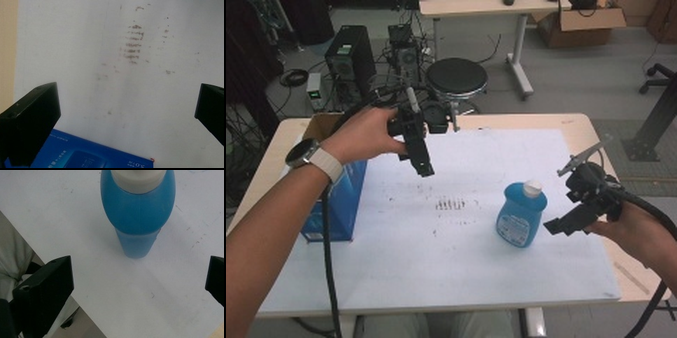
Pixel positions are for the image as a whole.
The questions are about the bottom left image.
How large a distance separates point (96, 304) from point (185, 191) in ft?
0.808

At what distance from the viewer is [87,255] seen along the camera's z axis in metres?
0.265

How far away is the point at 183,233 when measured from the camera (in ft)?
0.809

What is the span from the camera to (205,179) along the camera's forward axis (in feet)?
0.826

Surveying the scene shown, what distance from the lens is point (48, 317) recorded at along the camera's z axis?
0.246 ft

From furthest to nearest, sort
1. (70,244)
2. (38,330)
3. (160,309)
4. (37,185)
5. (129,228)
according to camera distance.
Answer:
(37,185) → (70,244) → (160,309) → (129,228) → (38,330)

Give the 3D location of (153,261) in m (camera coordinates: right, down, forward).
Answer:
(0.068, 0.012, 0.248)

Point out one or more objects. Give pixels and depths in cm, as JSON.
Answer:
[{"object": "bottle", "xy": [138, 208], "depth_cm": 9.3}]

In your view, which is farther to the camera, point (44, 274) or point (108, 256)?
point (108, 256)

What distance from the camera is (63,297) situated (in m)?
0.088

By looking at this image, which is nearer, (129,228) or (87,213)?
(129,228)

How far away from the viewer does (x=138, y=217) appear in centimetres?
9.6

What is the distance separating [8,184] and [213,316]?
1.409 feet

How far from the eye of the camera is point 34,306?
2.61 inches

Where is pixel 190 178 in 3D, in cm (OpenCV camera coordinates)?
(13.8, -13.3, 25.6)

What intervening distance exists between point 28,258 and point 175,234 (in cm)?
43.8

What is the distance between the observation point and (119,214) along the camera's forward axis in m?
0.099

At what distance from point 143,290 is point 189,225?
0.436 ft
